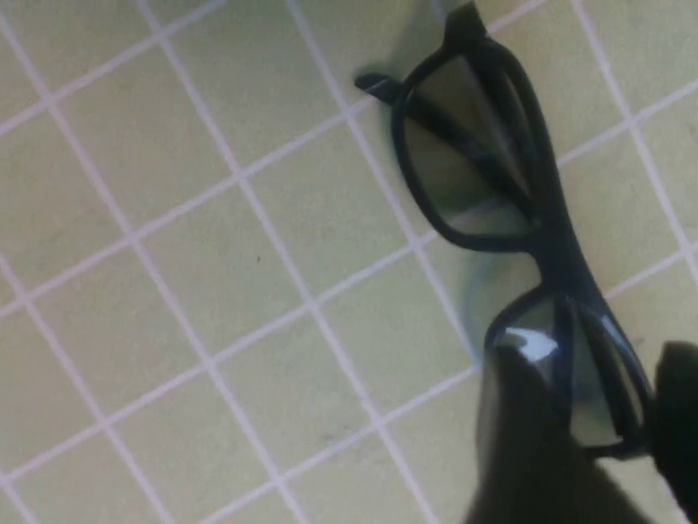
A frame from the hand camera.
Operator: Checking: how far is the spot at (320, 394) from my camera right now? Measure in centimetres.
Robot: ~22.3 cm
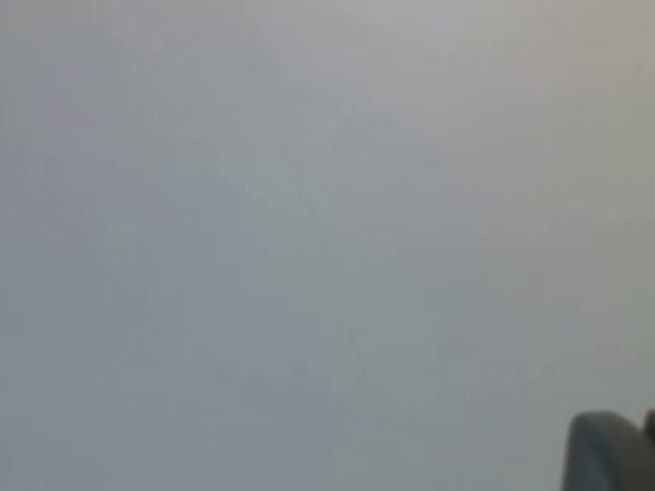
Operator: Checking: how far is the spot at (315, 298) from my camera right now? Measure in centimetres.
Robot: ~73.7 cm
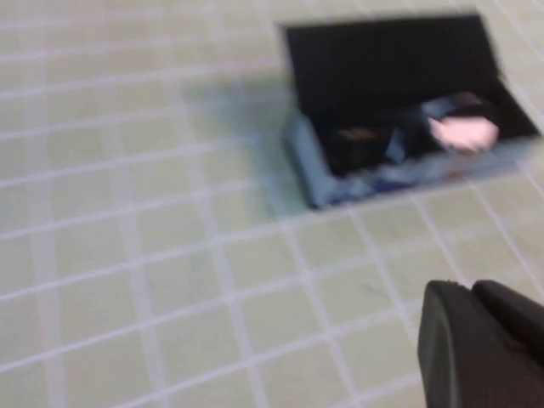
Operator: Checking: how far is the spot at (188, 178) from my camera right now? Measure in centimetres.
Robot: ~34.9 cm
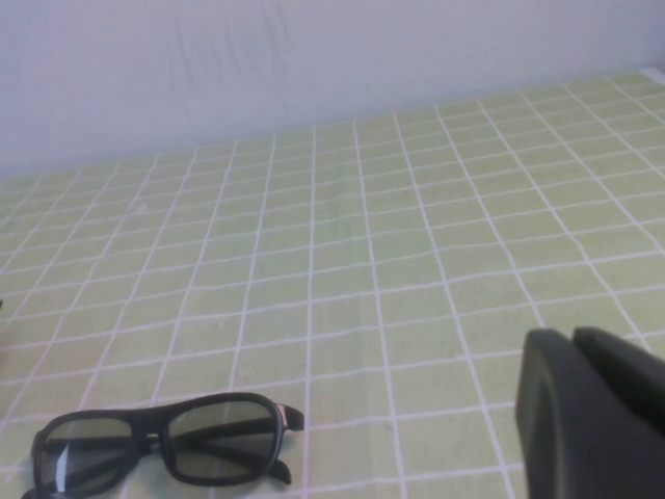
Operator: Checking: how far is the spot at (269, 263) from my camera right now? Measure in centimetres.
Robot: ~51.0 cm
